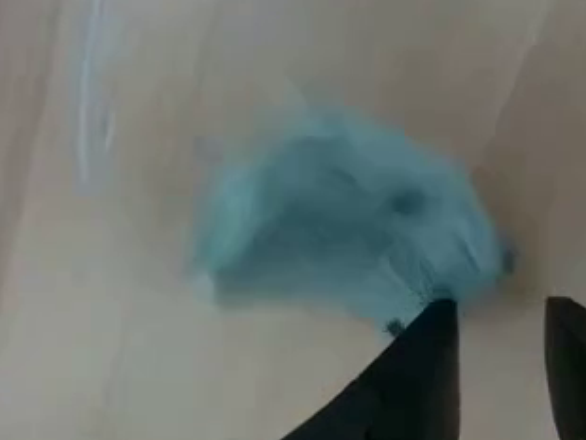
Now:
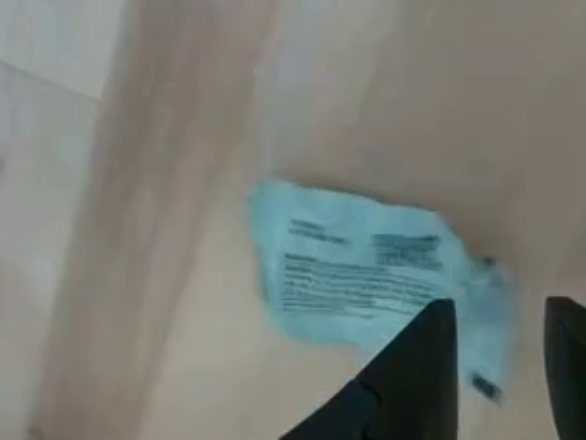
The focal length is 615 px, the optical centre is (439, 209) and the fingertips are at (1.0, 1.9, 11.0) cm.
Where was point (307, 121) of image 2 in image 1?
[128, 105]
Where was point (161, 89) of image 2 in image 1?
out of view
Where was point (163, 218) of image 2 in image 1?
out of view
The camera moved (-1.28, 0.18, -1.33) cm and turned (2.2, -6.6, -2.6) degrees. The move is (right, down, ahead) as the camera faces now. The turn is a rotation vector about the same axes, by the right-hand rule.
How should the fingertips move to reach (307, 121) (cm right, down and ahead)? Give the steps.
In image 1: (128, 105)
Lens distortion: small
Corrected for the turn = (128, 105) rotated by (-2.2, 6.6, 2.6) degrees = (218, 122)
Parallax in x = 218 − 307 = -89 px
Pixels from centre = 218 − 439 = -221 px
Depth = (focal length × move right − pixels from centre × move ahead) ÷ parallax = (615 × (-1.28) − (-221) × (-1.33)) ÷ (-89) = (-787.2 − 293.93) ÷ (-89) = -1081.13 ÷ (-89) = 12.1 cm
Right of the camera = (x − centre x) × depth ÷ focal length = (307 − 439) × 12.1 ÷ 615 = -2.6 cm
Down from the camera = (y − centre y) × depth ÷ focal length = (121 − 209) × 12.1 ÷ 615 = -1.7 cm
From the fingertips = (right, down, depth) − fingertips = (-2.6, -1.7, 12.1) − (1.0, 1.9, 11.0) = (-3.6, -3.6, 1.1) cm
Would closing now pinch that exact spot? no
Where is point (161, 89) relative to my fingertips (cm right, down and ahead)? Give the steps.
In image 1: out of view, so can't triangulate
Depth by eye ≈ 11.5 cm
Right of the camera = (x − centre x) × depth ÷ focal length = (161 − 439) × 11.5 ÷ 615 = -5.2 cm
Down from the camera = (y − centre y) × depth ÷ focal length = (89 − 209) × 11.5 ÷ 615 = -2.2 cm
From the fingertips = (right, down, depth) − fingertips = (-5.2, -2.2, 11.5) − (1.0, 1.9, 11.0) = (-6.2, -4.1, 0.5) cm
Would closing now pinch that exact spot? no
